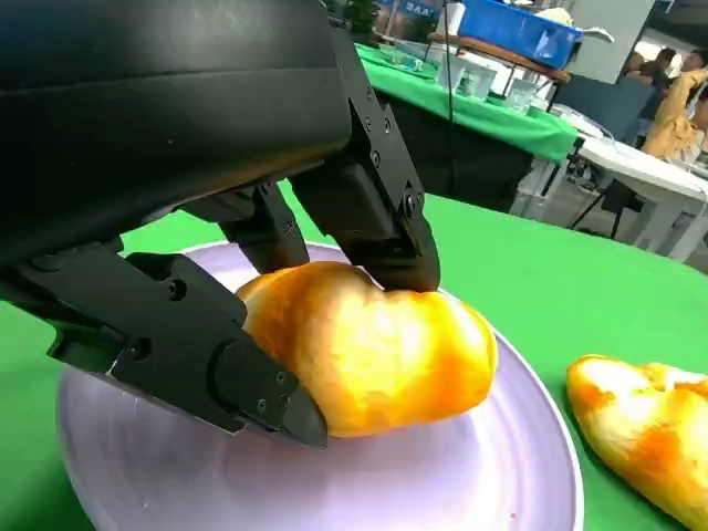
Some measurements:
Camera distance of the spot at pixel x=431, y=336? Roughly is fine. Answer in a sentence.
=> It's 14 cm away.
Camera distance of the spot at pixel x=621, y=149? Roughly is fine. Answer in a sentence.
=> It's 114 cm away.
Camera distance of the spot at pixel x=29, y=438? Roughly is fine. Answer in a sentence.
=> It's 14 cm away.
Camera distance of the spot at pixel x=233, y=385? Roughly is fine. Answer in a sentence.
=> It's 9 cm away.
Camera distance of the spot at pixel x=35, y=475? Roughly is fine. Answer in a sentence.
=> It's 13 cm away.
